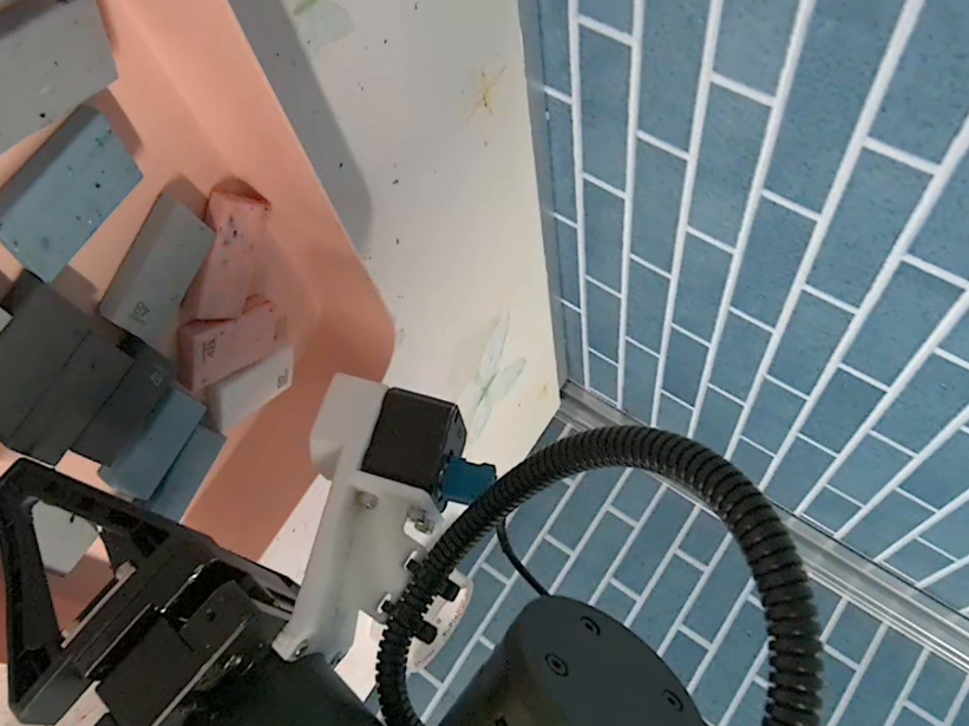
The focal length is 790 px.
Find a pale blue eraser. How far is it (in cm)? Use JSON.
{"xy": [71, 185], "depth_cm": 23.1}
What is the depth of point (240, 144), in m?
0.283
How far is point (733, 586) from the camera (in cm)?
82.4
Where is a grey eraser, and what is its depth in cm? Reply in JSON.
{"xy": [17, 67], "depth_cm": 20.3}
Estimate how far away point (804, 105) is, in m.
0.396
